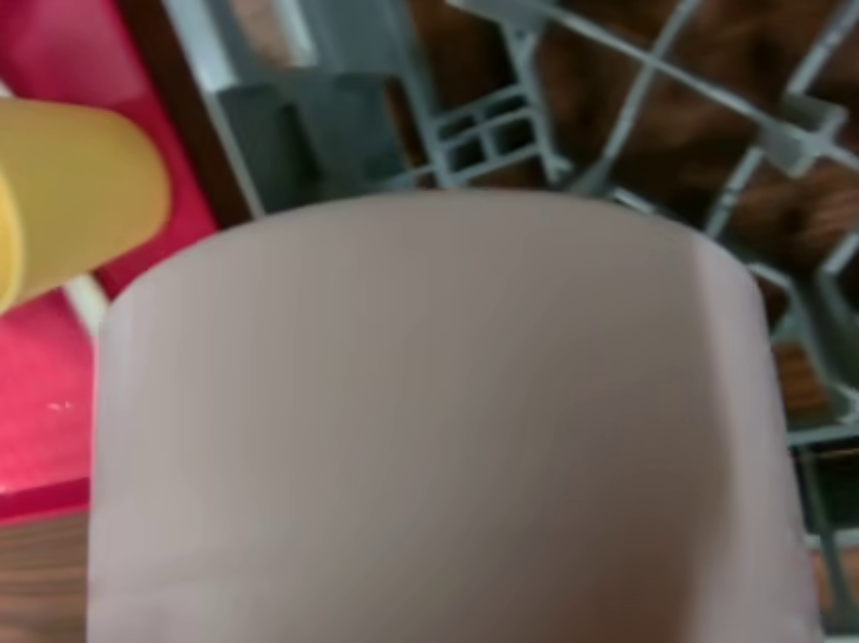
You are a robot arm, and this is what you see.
From the end effector fingertips to the pink cup it is 5.0 centimeters.
